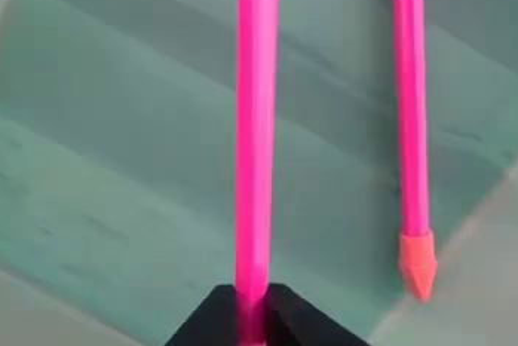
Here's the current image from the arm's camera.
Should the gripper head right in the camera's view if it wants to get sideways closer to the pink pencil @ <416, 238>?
yes
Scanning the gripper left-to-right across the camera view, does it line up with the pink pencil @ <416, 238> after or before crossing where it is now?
after
